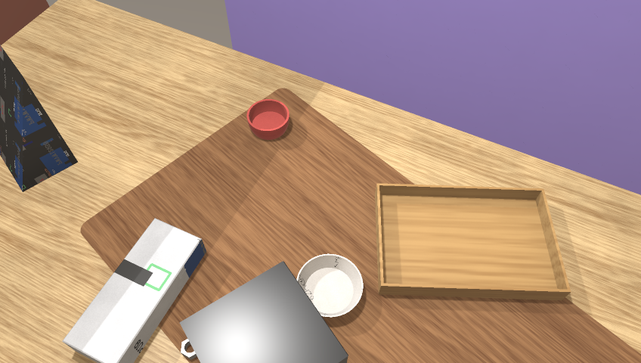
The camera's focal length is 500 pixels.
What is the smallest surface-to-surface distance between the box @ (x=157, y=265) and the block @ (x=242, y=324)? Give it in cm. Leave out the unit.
4.0
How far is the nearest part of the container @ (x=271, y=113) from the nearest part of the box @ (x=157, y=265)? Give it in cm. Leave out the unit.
12.0
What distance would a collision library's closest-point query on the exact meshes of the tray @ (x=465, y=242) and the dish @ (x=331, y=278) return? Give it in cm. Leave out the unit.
1.3
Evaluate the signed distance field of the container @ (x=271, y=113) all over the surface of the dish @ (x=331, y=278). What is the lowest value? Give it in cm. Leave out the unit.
13.1
